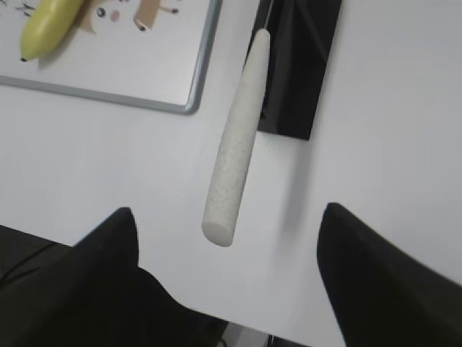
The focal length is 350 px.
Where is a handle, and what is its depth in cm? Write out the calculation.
Pixel: (236, 146)
Edges: (214, 243), (261, 29)
Size in pixels = √((261 - 214)² + (243 - 29)²) = 219 px
Actual size ≈ 13.1 cm
Depth = focal length · actual size / size in pixels = 350 · 13.1 / 219 = 20.9 cm
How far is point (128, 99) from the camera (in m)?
0.370
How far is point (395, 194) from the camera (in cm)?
31.7
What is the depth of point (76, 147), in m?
0.382
